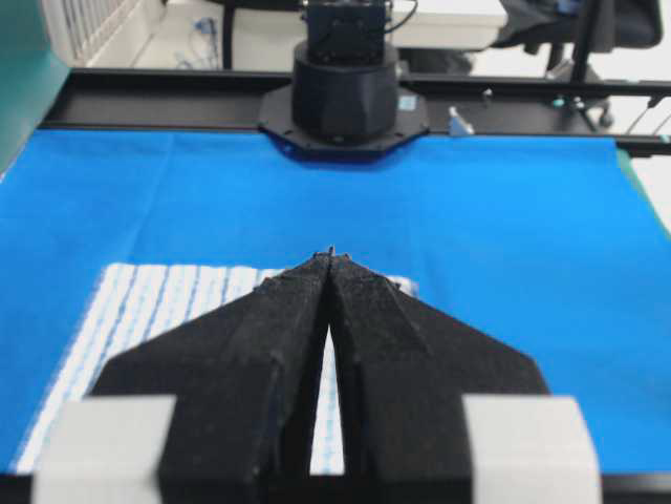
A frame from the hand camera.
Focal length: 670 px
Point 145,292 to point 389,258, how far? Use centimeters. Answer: Estimated: 21.5 centimeters.
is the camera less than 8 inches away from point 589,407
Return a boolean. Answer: False
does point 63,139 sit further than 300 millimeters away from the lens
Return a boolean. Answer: True
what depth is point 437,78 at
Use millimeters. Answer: Estimated at 973 millimeters.
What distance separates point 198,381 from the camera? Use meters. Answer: Maybe 0.076 meters.
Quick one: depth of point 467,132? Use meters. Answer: Maybe 0.837 meters.
